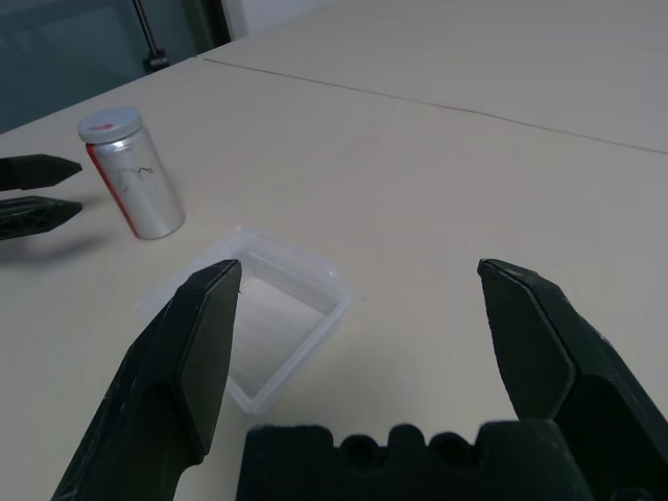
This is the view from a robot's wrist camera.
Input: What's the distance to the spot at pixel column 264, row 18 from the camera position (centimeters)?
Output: 156 centimeters
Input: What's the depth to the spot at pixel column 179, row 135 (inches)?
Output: 23 inches
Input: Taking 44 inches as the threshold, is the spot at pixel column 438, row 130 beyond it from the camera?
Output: No
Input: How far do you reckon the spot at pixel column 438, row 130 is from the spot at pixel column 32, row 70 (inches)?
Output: 49 inches
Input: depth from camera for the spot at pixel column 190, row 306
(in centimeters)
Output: 10 centimeters
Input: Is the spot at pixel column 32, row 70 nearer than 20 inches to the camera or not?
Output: No
